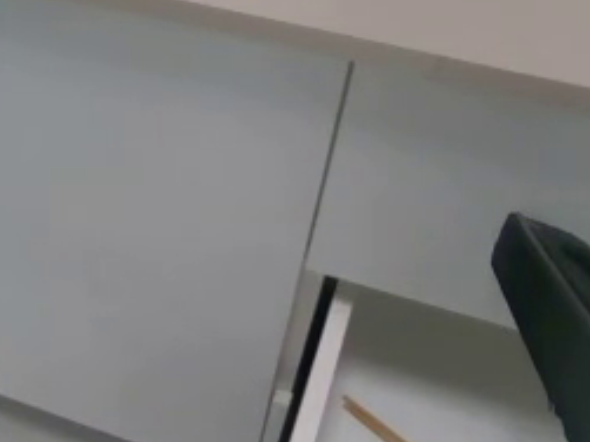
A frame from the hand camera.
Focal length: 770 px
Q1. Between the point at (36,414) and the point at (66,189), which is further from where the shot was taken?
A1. The point at (36,414).

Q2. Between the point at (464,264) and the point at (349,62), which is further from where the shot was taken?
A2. The point at (464,264).

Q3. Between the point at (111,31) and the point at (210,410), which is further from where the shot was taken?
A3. The point at (210,410).

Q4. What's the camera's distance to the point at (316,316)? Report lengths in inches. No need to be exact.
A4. 28 inches.

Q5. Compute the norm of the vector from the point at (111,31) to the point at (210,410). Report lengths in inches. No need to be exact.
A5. 19 inches.

